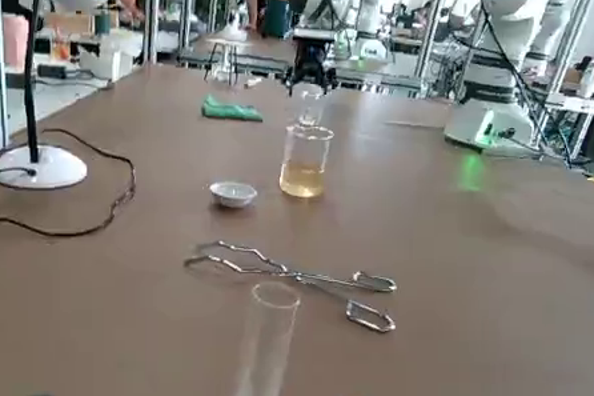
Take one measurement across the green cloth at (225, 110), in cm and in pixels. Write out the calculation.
True size: about 15.8 cm
Edges: (202, 104), (260, 121)
Size in the image = sqrt((260 - 202)^2 + (121 - 104)^2) = 60 px
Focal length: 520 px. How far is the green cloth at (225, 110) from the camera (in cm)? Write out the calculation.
Distance = focal length * true size / size in the image = 520 * 15.8 / 60 = 136.9 cm
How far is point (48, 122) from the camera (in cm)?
106.2
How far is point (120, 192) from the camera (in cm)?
75.4
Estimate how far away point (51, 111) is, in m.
1.162
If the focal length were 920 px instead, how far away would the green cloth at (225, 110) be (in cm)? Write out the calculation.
Distance = focal length * true size / size in the image = 920 * 15.8 / 60 = 242.3 cm
